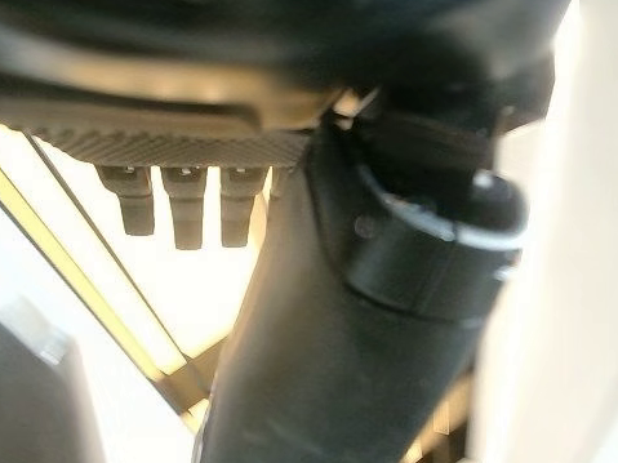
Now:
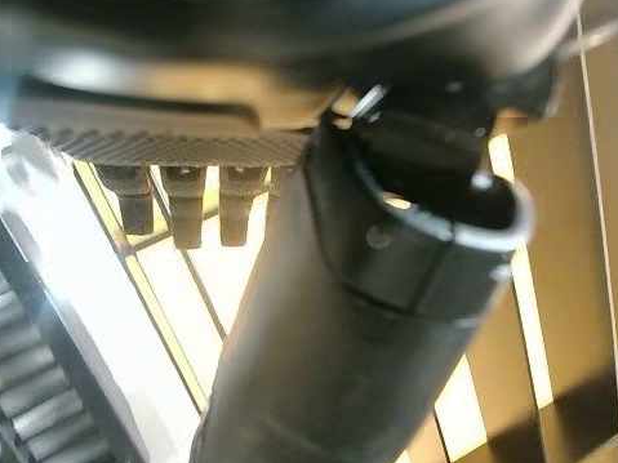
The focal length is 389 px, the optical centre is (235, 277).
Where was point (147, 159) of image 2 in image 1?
on the gripper
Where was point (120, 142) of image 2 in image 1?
on the gripper
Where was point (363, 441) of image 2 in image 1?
on the gripper
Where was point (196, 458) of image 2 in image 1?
on the gripper
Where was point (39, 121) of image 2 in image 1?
on the gripper
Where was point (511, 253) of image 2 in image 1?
on the gripper
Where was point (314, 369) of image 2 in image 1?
on the gripper
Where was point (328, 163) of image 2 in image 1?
on the gripper
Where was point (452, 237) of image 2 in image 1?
on the gripper
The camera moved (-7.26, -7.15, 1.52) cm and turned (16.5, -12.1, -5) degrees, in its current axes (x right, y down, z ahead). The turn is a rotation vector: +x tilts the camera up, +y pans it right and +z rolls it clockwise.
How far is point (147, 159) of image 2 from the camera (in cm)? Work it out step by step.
In image 1: it moves with the camera, so can't triangulate
Depth by eye: about 7.9 cm
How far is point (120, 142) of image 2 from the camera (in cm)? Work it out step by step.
In image 1: it moves with the camera, so can't triangulate
Depth by eye: about 7.0 cm
